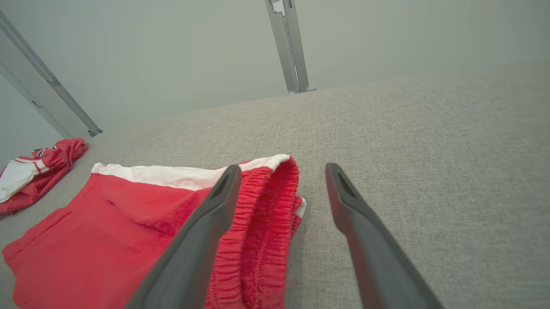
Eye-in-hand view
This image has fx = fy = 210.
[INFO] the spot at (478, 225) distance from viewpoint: 136 millimeters
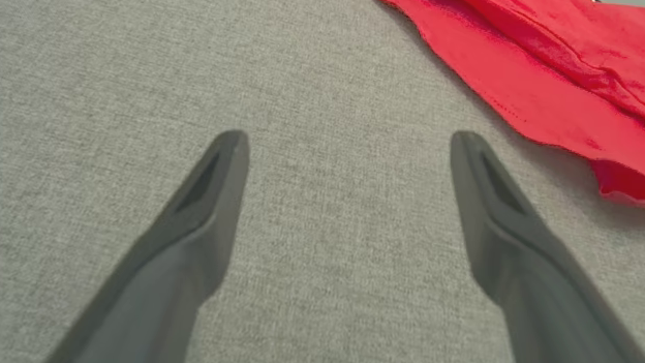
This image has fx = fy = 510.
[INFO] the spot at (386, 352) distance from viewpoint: 164 millimeters
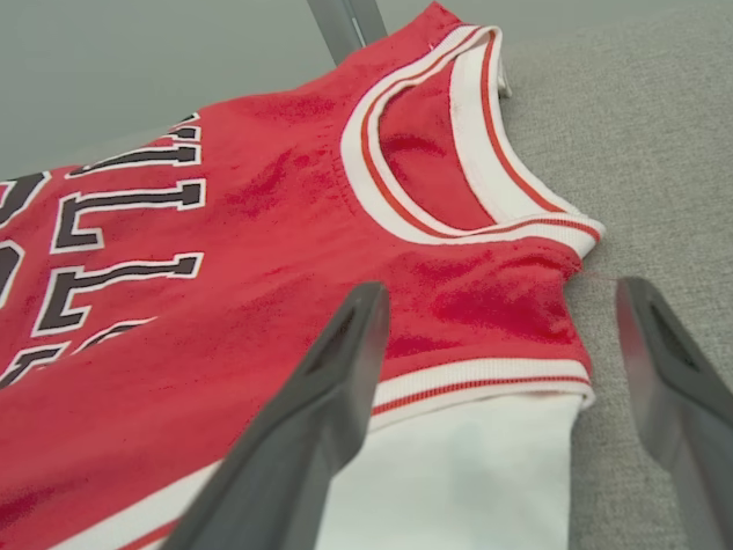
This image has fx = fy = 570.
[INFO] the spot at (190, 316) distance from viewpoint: 207 millimeters
